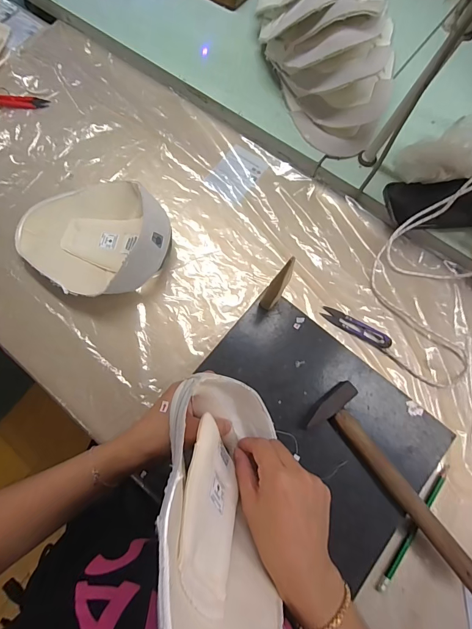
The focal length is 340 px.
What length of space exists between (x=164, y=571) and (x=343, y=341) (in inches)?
15.17

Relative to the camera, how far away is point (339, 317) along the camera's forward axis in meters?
0.530

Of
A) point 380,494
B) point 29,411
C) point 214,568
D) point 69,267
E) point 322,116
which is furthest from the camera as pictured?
point 29,411

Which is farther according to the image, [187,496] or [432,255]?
[432,255]

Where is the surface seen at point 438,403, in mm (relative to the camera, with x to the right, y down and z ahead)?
(269, 117, 512)

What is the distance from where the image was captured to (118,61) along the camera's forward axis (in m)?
0.619

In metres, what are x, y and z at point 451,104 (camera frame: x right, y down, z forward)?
(0.375, -0.374, 0.633)

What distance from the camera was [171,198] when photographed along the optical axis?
55.7cm

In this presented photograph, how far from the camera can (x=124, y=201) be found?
0.512 m

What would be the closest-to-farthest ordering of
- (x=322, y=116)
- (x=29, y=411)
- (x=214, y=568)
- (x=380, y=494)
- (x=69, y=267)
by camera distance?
(x=214, y=568)
(x=380, y=494)
(x=69, y=267)
(x=322, y=116)
(x=29, y=411)

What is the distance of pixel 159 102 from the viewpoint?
0.602m

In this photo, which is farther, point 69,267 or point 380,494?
point 69,267

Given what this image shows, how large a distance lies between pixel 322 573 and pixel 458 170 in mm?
530

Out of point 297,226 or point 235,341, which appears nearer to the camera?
point 235,341

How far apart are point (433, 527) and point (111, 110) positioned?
2.553 ft

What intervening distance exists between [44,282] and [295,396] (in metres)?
0.399

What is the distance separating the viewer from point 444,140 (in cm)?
53.8

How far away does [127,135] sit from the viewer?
0.583 meters

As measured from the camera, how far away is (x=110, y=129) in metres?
0.584

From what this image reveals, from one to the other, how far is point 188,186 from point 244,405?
0.379 metres

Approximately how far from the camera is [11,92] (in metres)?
0.579

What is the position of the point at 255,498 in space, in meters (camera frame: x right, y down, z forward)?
(0.015, 0.166, 0.331)

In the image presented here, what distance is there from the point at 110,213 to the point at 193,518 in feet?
1.430
